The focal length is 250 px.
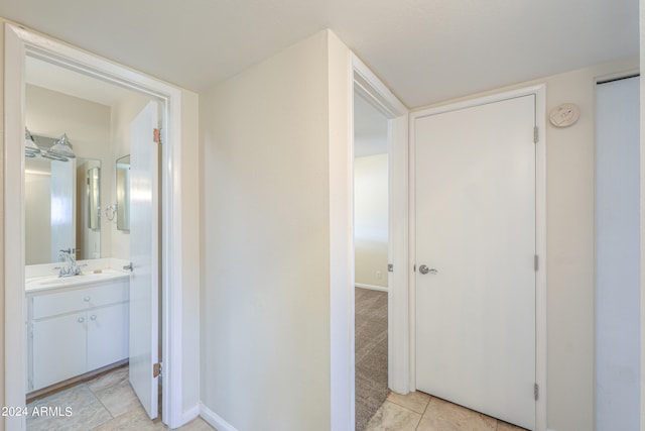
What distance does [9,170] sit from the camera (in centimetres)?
109

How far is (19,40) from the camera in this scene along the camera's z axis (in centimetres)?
109

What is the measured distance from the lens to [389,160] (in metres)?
2.03

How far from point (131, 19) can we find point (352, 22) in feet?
3.13

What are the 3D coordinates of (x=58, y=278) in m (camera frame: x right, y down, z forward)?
(-2.28, 0.54, 2.17)

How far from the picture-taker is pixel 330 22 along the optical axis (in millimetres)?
1100

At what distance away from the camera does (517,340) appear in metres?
1.62

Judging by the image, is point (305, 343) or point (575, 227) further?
point (575, 227)

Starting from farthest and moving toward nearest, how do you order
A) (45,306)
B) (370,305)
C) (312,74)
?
(370,305) > (45,306) > (312,74)

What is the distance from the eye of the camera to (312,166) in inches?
46.9

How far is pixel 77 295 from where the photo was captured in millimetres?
2053

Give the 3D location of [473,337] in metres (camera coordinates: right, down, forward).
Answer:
(1.05, 0.85, 1.75)

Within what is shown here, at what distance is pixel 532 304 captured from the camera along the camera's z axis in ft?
5.18

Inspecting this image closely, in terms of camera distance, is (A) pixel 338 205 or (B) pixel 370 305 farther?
(B) pixel 370 305

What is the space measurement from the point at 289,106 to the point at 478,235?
150cm

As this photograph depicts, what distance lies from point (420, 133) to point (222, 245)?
1.66 metres

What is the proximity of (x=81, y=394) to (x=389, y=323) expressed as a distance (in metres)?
2.46

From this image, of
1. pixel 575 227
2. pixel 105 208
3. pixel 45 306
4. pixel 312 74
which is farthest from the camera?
pixel 105 208

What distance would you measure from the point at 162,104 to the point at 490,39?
1.93 m

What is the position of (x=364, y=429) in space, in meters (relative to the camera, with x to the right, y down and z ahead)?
(0.27, 1.36, 1.59)

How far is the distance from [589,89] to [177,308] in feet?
9.24

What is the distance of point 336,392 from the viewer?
1.15 meters

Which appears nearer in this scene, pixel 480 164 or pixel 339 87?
pixel 339 87
